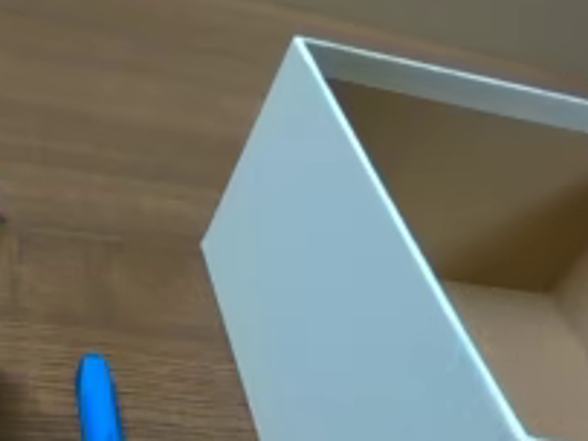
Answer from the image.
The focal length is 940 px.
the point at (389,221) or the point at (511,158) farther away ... point at (511,158)
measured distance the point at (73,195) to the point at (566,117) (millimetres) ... 204
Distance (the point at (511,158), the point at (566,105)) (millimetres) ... 29
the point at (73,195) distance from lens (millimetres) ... 391
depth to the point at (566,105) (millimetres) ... 403
